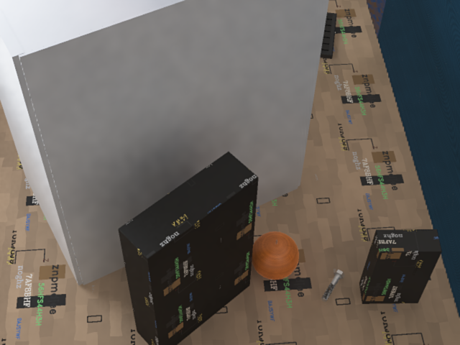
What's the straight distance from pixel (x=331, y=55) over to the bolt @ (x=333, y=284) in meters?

0.53 meters

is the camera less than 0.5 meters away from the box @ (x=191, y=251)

No

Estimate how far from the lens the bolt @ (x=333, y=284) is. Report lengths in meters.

1.23 meters

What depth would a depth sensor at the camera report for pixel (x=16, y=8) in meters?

0.87 meters

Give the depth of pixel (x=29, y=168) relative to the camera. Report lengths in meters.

1.22 meters

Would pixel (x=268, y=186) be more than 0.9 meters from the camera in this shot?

Yes

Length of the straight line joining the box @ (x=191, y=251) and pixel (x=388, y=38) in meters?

1.55 meters

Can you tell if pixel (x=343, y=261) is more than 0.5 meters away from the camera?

Yes

